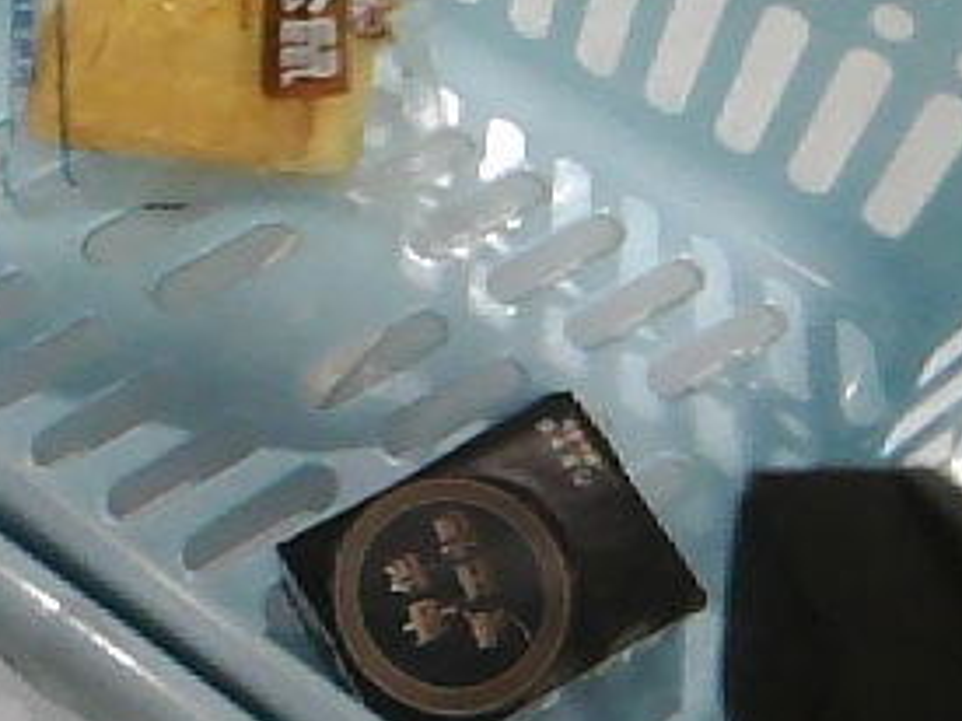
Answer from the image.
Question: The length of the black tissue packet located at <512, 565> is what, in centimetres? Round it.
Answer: approx. 7 centimetres

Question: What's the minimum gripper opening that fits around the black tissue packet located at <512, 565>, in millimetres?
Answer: approx. 51 millimetres

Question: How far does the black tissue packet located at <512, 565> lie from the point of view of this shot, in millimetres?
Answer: approx. 357 millimetres

